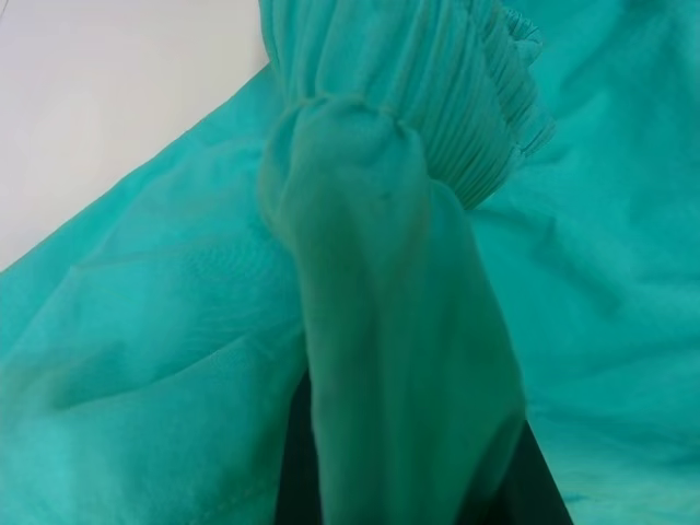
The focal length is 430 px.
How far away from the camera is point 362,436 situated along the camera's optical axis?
2.57 inches

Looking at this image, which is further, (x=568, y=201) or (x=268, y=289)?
(x=568, y=201)

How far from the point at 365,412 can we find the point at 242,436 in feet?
0.078

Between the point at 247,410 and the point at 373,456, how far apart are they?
2.5cm

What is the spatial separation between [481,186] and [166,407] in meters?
0.085

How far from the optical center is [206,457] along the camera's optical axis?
2.94 inches

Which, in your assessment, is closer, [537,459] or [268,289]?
[537,459]

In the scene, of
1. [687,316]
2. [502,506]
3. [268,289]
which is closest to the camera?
[502,506]

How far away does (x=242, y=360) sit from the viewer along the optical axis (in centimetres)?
8.2

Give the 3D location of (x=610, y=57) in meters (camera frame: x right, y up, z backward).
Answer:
(0.075, 0.060, -0.122)

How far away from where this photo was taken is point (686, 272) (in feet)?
0.394

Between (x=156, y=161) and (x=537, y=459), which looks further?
(x=156, y=161)

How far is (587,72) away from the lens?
121 millimetres

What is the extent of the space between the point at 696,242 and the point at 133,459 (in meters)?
0.150

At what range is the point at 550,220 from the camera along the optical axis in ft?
0.396

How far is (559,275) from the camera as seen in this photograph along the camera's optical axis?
12.1 centimetres

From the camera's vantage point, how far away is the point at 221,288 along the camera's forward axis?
0.315 ft

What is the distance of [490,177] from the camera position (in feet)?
0.348

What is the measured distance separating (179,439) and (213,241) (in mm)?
45

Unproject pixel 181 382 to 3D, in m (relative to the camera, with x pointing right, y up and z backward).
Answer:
(-0.032, -0.023, -0.083)

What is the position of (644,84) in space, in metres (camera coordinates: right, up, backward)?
(0.086, 0.052, -0.124)

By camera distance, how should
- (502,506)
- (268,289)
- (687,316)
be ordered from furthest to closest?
(687,316)
(268,289)
(502,506)
